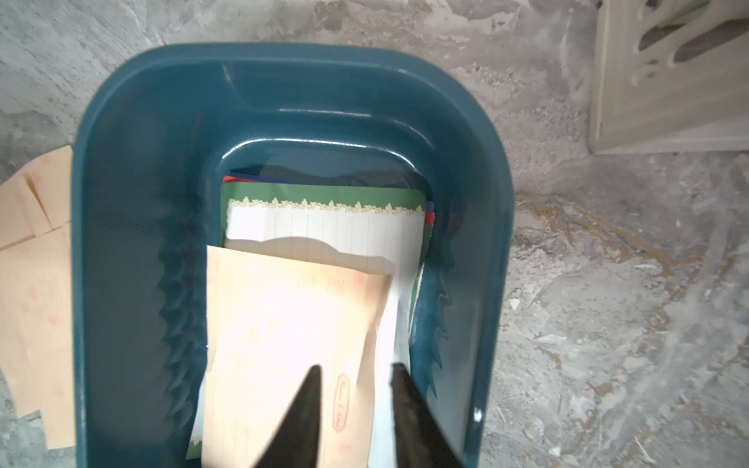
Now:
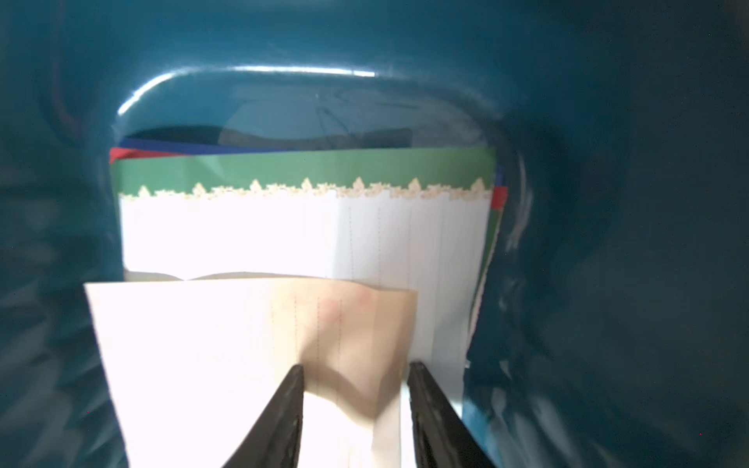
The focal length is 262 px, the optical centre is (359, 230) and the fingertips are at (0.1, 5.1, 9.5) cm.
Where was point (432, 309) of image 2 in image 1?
[397, 281]
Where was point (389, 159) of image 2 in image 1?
[374, 192]
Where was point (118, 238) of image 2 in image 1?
[221, 224]
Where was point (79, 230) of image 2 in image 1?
[188, 220]
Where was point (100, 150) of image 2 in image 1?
[210, 177]
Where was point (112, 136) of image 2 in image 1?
[217, 170]
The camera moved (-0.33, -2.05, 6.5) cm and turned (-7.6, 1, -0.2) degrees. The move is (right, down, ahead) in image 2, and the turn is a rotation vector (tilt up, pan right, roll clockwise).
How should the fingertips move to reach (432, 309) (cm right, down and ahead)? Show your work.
Match in image 1: (397, 281)
Lens distortion: small
Without the rotation = (397, 281) rotated by (7.6, -1, 0.2) degrees = (392, 246)
Shift in y = 246 - 309 = -63 px
Pixels from centre = 246 - 230 = 16 px
Depth = (focal length · move down - pixels from centre · move ahead) / shift = (262 · (-2.05) - 16 · 6.5) / (-63) = (-537.1 - 104) / (-63) = -641.1 / (-63) = 10.2 cm
Right of the camera ≈ 2.8 cm
Down from the camera ≈ 2.9 cm
From the fingertips = (right, down, depth) - fingertips = (2.8, 2.9, 10.2) - (0.1, 5.1, 9.5) = (2.7, -2.2, 0.7) cm
Is that point where the fingertips would close? no
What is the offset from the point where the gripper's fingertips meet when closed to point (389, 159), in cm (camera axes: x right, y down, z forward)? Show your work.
Match in image 1: (374, 192)
Lens distortion: small
Without the rotation = (374, 192) rotated by (7.6, -1, 0.2) degrees = (370, 156)
Shift in x = 370 - 389 = -19 px
Pixels from centre = 370 - 359 = 11 px
Depth = (focal length · move right - pixels from centre · move ahead) / shift = (262 · (-0.33) - 11 · 6.5) / (-19) = (-86.46 - 71.5) / (-19) = -157.96 / (-19) = 8.3 cm
Right of the camera ≈ 1.0 cm
Down from the camera ≈ -2.1 cm
From the fingertips = (right, down, depth) - fingertips = (1.0, -2.1, 8.3) - (0.1, 5.1, 9.5) = (0.9, -7.2, -1.2) cm
Is that point where the fingertips would close? no
